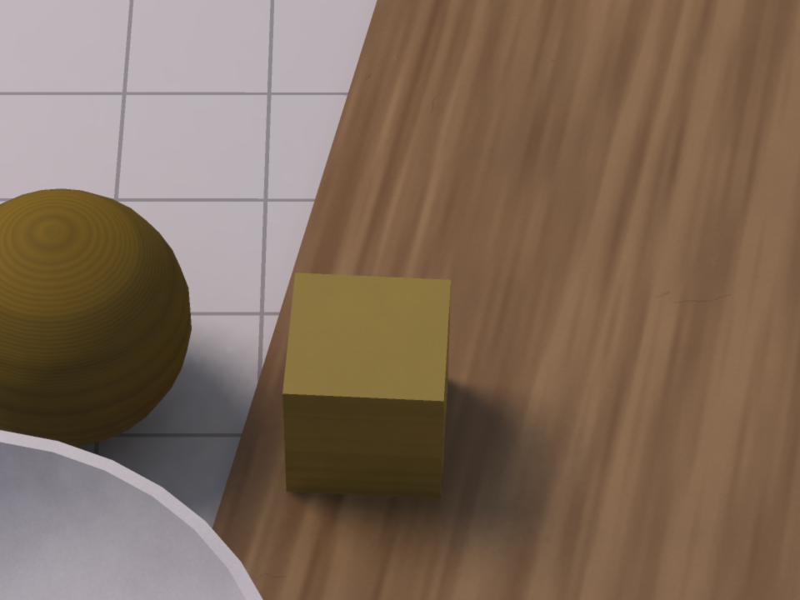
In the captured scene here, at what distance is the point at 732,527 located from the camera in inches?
25.60

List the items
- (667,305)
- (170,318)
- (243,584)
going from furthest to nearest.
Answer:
1. (667,305)
2. (170,318)
3. (243,584)

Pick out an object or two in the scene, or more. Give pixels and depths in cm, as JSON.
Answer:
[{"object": "ball", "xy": [86, 317], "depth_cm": 62.7}]

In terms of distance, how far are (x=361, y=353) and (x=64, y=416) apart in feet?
0.21

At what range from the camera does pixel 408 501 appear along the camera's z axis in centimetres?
65.4

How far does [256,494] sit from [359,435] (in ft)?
0.10

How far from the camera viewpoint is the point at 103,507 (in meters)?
0.61

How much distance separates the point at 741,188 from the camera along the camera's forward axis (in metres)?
0.72

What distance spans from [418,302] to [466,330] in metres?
0.04

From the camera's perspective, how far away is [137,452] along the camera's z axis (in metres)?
0.67

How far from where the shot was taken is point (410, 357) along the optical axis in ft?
2.09

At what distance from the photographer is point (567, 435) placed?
66.7 cm

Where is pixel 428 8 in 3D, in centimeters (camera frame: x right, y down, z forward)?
(0.7, -7.4, 75.7)

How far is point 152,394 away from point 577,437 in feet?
0.32

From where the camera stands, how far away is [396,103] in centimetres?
73.4

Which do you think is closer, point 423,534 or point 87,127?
point 423,534

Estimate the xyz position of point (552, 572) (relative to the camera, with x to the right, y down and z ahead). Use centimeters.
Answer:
(3.3, 5.9, 64.2)
